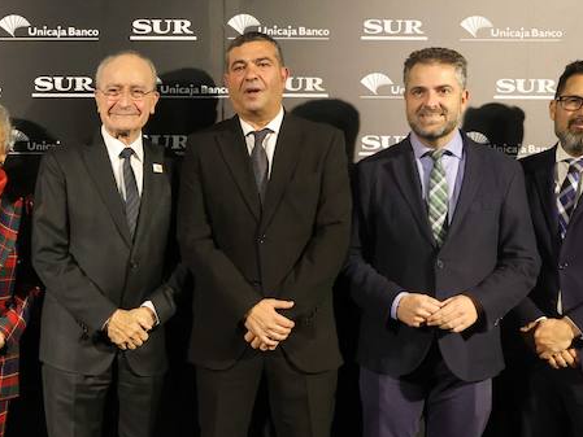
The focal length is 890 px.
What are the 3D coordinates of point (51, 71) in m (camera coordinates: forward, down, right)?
(3.65, -0.62, -1.00)

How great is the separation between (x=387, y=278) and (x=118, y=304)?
967 mm

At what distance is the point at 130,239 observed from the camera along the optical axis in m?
3.11

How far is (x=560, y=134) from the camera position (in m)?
3.53

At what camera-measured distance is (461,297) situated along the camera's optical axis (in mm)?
3234

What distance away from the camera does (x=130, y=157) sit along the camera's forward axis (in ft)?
10.5

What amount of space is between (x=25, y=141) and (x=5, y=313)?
874mm

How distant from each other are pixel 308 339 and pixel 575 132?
3.89 ft

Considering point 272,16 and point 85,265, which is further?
point 272,16

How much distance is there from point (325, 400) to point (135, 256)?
33.6 inches

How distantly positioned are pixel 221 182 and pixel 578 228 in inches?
49.2

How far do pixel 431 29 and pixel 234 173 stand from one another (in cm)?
125

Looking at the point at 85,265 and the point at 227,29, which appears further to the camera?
the point at 227,29

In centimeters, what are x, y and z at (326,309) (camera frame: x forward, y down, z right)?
(326, 32, 11)

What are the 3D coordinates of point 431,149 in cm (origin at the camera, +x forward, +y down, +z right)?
(339, -24, 47)

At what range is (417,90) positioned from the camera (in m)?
3.37

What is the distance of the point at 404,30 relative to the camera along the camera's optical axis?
3.95 meters

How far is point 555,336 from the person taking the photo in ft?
11.1

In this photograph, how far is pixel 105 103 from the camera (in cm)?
315

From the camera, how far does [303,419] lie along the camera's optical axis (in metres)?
3.23
